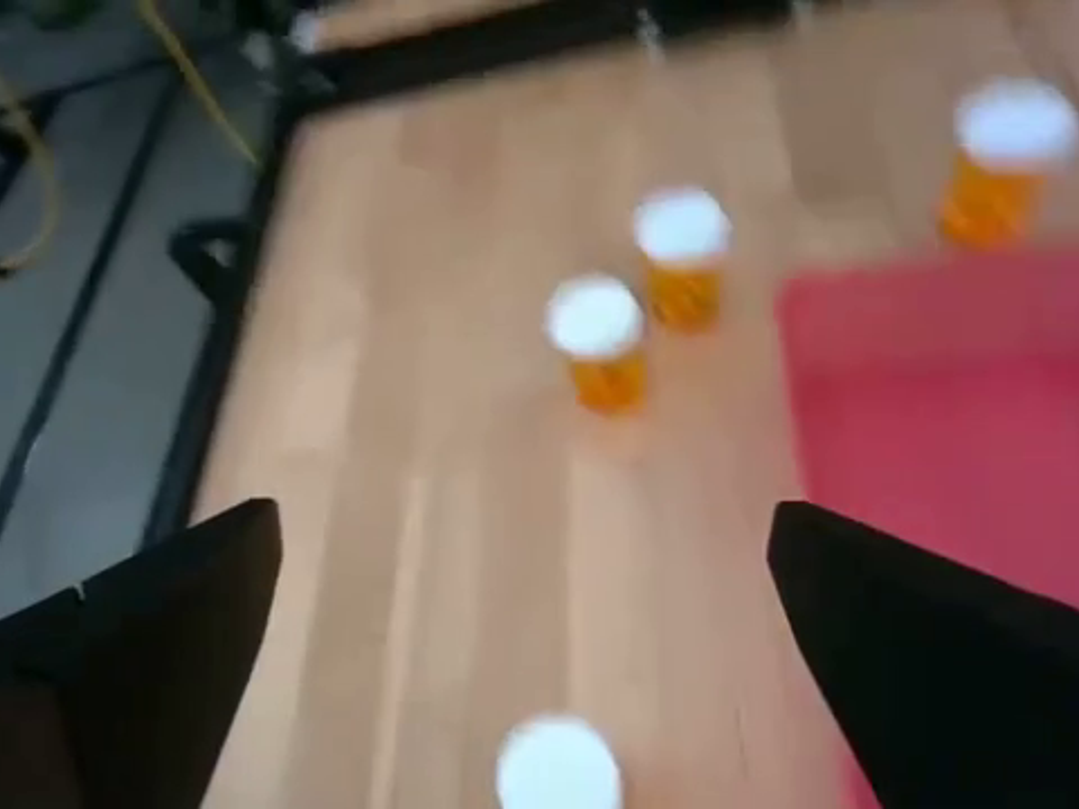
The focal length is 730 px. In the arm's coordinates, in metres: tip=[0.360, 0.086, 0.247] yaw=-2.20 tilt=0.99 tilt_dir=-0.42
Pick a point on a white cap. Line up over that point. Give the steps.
White cap: pixel (558, 774)
Where the gripper would land: (645, 780)
Offset right in the image ≈ -0.026 m
Offset up in the image ≈ -0.004 m
Image right, in the arm's axes = (cos(yaw), sin(yaw)) = (cos(-2.20), sin(-2.20)) = (-0.589, -0.808)
Image up, in the arm's axes = (-sin(yaw), cos(yaw)) = (0.808, -0.589)
Move = offset right × image right + offset up × image up = -0.026 × (-0.589, -0.808) + (-0.004) × (0.808, -0.589) = (0.012, 0.023) m
Goal = tip + move = (0.360, 0.086) + (0.012, 0.023) = (0.372, 0.109) m
Distance to move = √(0.012² + 0.023²) = 0.026 m
Already lined up (within 0.02 m)? 0.026 ≥ 0.02, so no
